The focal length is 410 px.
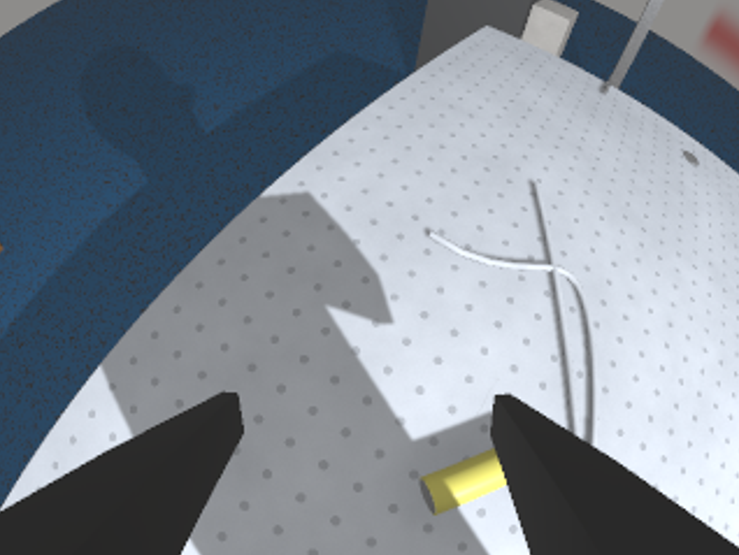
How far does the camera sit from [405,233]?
237 millimetres

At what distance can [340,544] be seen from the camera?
14.7 cm

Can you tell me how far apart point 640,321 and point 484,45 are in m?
0.340

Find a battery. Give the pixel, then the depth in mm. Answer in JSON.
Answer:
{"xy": [461, 481], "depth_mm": 149}

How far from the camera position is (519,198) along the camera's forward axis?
262 mm

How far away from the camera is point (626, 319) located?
0.218 metres

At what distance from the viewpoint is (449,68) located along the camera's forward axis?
1.152 feet

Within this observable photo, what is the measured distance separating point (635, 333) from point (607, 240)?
0.235ft

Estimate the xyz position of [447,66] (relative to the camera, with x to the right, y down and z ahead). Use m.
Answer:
(0.072, -0.205, 0.353)

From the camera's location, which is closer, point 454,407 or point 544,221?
point 454,407

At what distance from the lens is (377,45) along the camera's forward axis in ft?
5.750

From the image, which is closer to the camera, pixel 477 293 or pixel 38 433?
pixel 477 293

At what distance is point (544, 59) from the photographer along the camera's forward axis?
0.396 meters

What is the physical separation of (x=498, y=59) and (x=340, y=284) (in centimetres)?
32.4

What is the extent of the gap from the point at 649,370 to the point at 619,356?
0.024 m

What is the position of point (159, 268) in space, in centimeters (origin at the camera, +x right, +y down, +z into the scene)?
(-57.8, -3.2, 102.0)

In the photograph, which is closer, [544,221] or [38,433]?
[544,221]

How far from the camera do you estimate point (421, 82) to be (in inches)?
13.03
